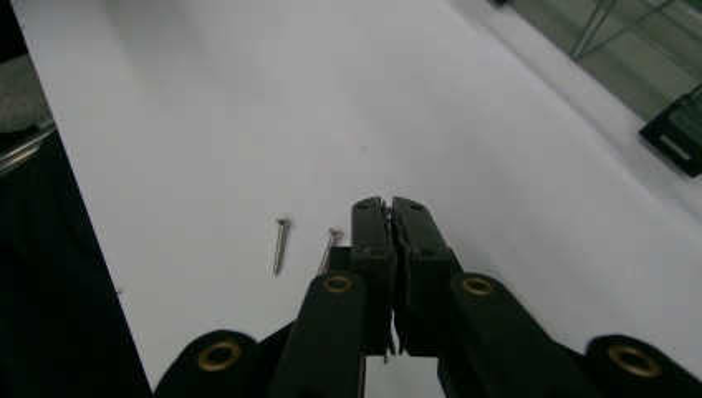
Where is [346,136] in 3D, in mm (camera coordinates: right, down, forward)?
(-2, -30, 173)

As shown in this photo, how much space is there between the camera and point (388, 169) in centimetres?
16.4

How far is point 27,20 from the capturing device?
236mm

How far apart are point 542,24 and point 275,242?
0.164 meters

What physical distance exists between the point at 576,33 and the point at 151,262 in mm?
219

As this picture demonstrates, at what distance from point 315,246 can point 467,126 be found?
0.289 feet

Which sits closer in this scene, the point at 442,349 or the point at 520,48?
the point at 442,349

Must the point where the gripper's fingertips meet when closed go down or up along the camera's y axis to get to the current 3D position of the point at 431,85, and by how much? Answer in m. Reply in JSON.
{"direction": "up", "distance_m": 0.062}

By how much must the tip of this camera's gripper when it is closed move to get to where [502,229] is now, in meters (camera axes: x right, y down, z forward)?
(0.054, 0.006, 0.035)

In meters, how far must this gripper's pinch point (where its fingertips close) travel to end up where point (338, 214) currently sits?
0.049

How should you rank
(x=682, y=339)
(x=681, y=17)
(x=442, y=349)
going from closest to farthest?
1. (x=442, y=349)
2. (x=682, y=339)
3. (x=681, y=17)

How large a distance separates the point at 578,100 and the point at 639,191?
47 mm

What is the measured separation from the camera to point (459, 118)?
6.61 inches

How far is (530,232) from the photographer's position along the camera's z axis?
14.5cm

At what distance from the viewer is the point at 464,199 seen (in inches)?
6.07

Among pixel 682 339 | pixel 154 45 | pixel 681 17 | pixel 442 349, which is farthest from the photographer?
pixel 154 45

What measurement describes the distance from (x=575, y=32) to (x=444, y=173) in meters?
0.087

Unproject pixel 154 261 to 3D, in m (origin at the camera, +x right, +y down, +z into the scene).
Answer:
(-0.090, 0.029, 0.165)

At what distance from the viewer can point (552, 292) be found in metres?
0.137

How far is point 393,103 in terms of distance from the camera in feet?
0.577

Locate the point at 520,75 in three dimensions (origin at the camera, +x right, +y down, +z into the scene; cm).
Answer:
(8.2, -5.9, 17.1)

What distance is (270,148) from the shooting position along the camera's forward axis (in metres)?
0.177

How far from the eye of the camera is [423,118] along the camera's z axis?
17.1cm

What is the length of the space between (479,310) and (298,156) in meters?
0.129

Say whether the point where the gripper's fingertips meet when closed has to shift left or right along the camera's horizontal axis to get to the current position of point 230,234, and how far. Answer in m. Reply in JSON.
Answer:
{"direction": "left", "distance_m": 0.063}

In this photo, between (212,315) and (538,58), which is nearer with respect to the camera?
(212,315)

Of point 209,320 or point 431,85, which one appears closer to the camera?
point 209,320
